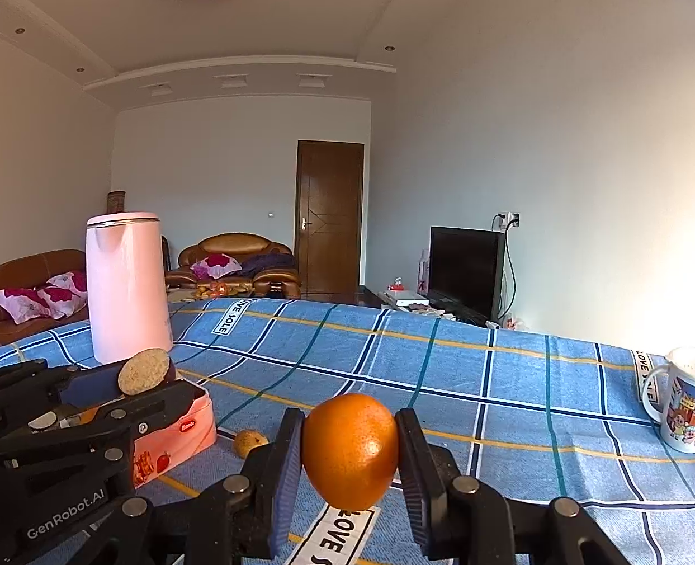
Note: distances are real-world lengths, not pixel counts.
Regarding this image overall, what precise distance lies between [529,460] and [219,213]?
14.418 feet

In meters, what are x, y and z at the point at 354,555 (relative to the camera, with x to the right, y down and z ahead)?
(0.004, 0.160, 0.156)

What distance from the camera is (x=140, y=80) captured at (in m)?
3.004

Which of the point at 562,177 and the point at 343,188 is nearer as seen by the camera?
the point at 562,177

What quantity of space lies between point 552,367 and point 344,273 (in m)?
4.323

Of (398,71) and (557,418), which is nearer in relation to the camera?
(557,418)

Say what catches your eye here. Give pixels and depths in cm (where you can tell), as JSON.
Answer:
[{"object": "tin", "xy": [174, 437], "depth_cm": 22.6}, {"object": "printed mug", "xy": [689, 398]}, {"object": "orange", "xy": [350, 450], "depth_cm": 9.4}, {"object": "small yellowish fruit", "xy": [250, 441]}, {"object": "blue checked cloth", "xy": [538, 424], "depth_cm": 29.5}]

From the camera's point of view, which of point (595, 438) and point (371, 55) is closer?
point (595, 438)

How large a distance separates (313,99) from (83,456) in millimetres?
4813

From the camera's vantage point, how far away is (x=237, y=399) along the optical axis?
0.339 meters

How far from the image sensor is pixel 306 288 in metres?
4.557

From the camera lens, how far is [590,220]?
1.114m

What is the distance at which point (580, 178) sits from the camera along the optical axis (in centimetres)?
115.1

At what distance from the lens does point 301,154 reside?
428.7 centimetres

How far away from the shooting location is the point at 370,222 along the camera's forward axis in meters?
4.440

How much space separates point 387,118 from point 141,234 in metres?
3.790

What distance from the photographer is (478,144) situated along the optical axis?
1.921 metres

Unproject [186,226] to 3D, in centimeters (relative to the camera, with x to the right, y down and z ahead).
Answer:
(-204.7, -76.4, 404.0)
